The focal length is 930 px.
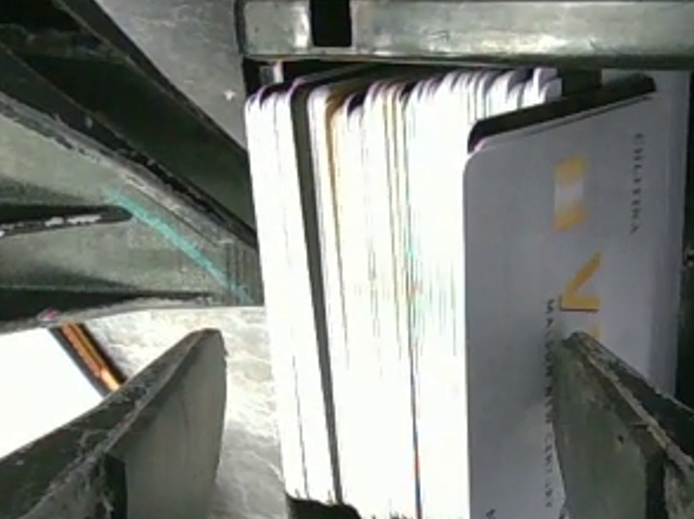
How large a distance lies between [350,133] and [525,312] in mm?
39

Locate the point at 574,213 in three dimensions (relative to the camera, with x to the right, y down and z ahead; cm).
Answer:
(3.6, -0.7, 14.5)

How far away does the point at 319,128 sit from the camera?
0.148 meters

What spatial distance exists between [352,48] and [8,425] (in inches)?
10.24

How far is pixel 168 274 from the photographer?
0.644 ft

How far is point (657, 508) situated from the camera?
89 mm

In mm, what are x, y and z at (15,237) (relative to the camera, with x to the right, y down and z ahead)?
(-67, -5, 191)

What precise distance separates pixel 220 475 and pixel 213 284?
116mm

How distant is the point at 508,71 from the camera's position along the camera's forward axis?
13.0 centimetres

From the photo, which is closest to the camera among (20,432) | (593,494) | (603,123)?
(593,494)

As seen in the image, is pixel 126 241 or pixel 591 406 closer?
pixel 591 406

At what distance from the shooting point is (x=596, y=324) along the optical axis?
0.516ft

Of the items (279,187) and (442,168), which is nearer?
(442,168)

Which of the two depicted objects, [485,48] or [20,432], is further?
[20,432]

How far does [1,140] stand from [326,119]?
0.224 ft

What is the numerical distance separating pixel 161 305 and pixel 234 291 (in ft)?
0.051

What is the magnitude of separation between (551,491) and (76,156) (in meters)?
0.107

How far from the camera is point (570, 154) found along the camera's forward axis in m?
0.140

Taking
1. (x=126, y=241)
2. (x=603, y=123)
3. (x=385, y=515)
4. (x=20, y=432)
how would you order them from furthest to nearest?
1. (x=20, y=432)
2. (x=126, y=241)
3. (x=385, y=515)
4. (x=603, y=123)

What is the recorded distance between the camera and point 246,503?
0.292 meters

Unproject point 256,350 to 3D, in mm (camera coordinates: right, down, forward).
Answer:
(-26, 26, 267)

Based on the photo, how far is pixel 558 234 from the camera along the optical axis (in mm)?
143

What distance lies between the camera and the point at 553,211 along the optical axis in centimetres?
14.1
